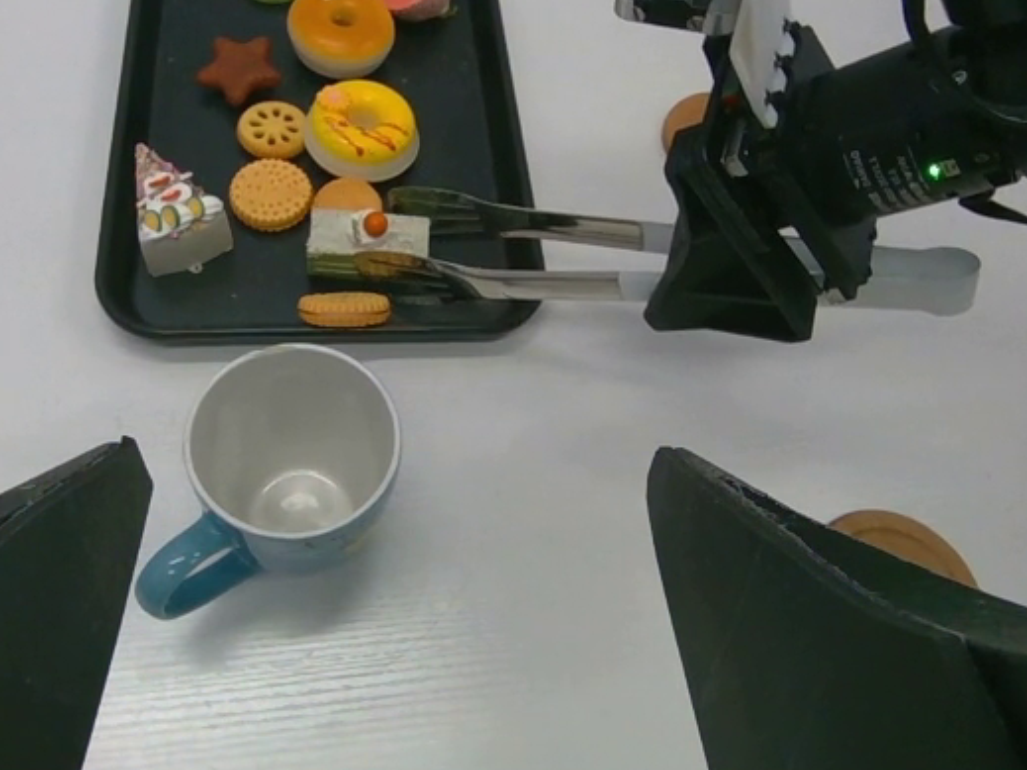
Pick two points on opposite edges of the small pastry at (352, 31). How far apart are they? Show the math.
Actual size ≈ 6.6 cm
Opposite edges: (289, 31), (394, 31)
Size in the image = 394 − 289 = 105 px
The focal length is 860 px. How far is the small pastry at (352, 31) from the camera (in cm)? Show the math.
Depth = focal length × actual size / size in the image = 860 × 6.6 / 105 = 54.1 cm
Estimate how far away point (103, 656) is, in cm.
12.9
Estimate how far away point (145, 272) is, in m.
0.473
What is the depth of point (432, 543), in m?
0.418
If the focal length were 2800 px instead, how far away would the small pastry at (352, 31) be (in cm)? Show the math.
Depth = focal length × actual size / size in the image = 2800 × 6.6 / 105 = 176.0 cm
